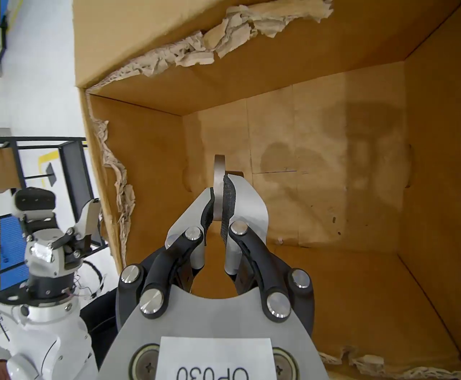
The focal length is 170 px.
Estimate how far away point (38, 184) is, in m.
2.296
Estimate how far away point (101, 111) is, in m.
0.183
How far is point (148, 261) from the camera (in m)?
0.078
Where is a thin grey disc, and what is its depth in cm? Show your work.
Location: (218, 169)
Endpoints: (217, 220), (220, 155)
Size in the image = sqrt((220 - 217)^2 + (220 - 155)^2) = 65 px
Physical size: about 4.8 cm
Depth = focal length * physical size / size in the image = 170 * 4.8 / 65 = 12.6 cm
